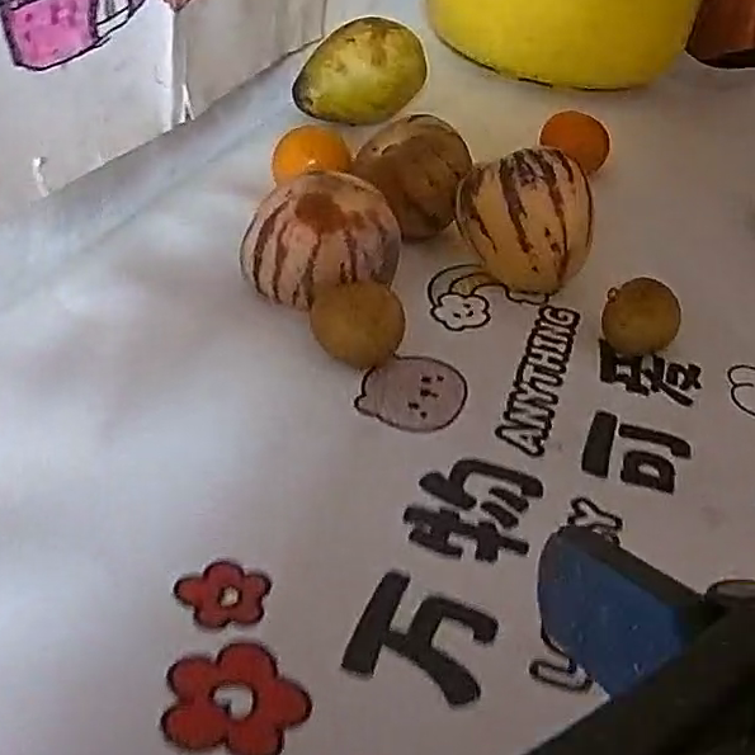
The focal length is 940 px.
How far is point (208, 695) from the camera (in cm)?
18.7
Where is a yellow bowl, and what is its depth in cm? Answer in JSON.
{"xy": [550, 12], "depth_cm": 48.2}
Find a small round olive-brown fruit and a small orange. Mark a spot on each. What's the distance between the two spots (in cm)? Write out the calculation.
Small round olive-brown fruit: pixel (359, 321), depth: about 28.2 cm
Small orange: pixel (310, 144), depth: about 37.6 cm
Offset across the image: about 7.1 cm
Depth offset = 37.6 - 28.2 = 9.4 cm
Distance = sqrt(offset across the image^2 + depth offset^2) = sqrt(7.1^2 + 9.4^2) = 11.8 cm
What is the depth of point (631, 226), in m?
0.387
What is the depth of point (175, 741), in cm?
17.6
